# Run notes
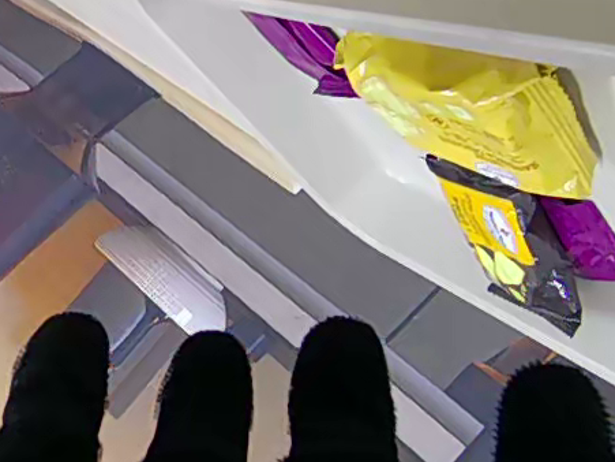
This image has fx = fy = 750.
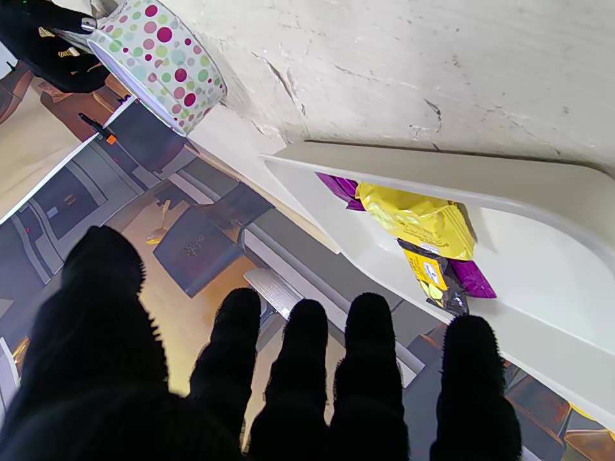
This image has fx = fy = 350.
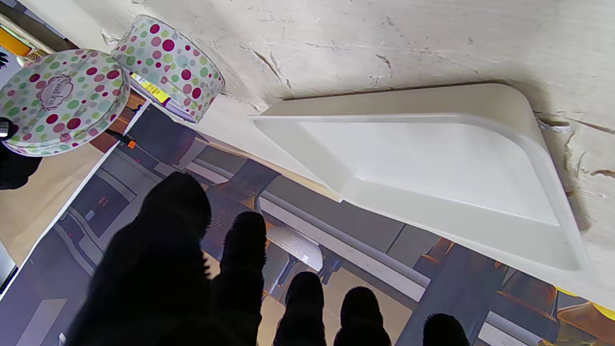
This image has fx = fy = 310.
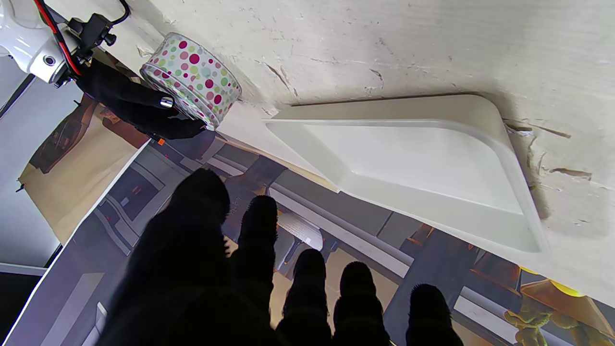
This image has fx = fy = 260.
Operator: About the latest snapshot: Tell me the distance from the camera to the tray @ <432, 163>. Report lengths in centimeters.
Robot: about 28.7 cm
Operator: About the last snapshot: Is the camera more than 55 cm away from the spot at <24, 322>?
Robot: yes
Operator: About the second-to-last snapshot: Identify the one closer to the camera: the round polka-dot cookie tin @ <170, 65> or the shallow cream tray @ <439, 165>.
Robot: the shallow cream tray
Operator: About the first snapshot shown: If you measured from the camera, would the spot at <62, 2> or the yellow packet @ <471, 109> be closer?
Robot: the yellow packet @ <471, 109>
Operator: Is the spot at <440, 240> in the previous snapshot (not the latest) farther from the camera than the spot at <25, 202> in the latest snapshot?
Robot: no
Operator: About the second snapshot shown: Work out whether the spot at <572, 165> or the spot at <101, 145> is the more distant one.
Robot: the spot at <101, 145>
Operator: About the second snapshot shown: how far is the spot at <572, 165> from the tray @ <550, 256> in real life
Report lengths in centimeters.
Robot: about 8.3 cm
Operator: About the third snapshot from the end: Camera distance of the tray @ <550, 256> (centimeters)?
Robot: about 21.7 cm
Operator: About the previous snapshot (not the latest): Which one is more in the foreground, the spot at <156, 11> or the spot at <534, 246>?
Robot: the spot at <534, 246>
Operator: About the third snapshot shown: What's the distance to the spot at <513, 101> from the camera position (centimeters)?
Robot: about 16.1 cm
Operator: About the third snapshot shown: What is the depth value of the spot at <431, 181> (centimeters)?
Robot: about 34.9 cm
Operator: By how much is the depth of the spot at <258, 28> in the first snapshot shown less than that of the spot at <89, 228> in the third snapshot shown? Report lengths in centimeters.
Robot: 58.8 cm
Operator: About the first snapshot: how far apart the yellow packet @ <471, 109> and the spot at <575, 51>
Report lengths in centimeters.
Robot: about 8.0 cm
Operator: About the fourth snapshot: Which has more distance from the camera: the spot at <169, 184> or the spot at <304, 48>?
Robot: the spot at <169, 184>
